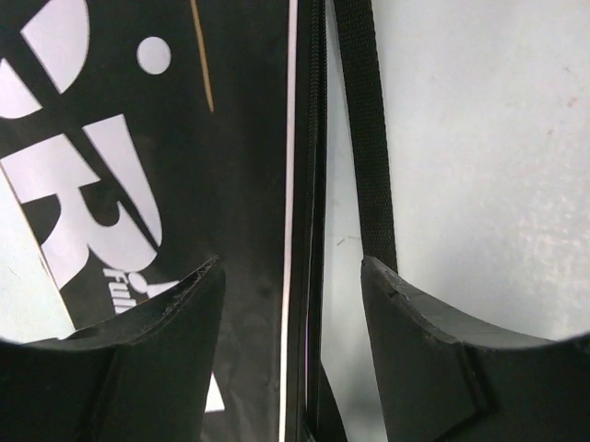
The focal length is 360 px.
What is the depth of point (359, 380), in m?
0.22
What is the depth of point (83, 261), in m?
0.22
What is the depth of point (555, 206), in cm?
16.1
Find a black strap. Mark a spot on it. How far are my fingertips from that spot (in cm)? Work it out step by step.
Where the fingertips would meet: at (293, 261), depth ~ 14.9 cm
Black strap: at (355, 22), depth ~ 16.3 cm
Forward = object depth - fingertip depth = 16.3 - 14.9 = 1.4 cm
Right of the fingertips ~ 2.8 cm
Down from the fingertips ~ -10.8 cm
Straight-line distance = sqrt(forward**2 + right**2 + down**2) = sqrt(1.4**2 + 2.8**2 + (-10.8)**2) = 11.2 cm
